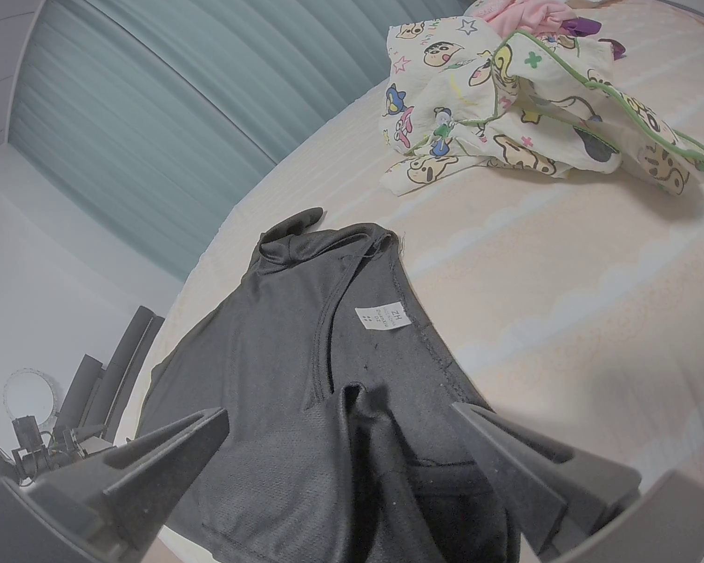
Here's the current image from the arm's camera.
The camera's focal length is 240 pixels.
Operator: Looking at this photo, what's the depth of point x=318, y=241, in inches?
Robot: 10.4
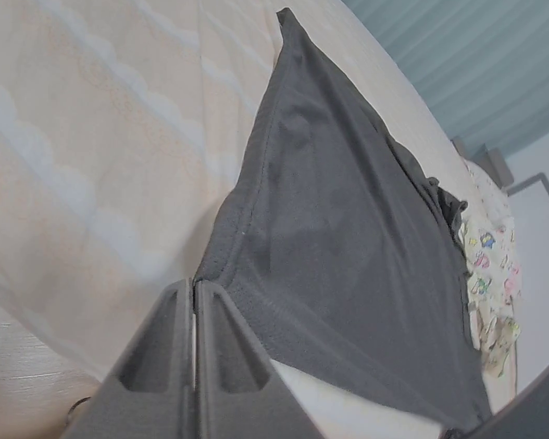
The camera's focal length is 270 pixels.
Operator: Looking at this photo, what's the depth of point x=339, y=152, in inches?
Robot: 10.9
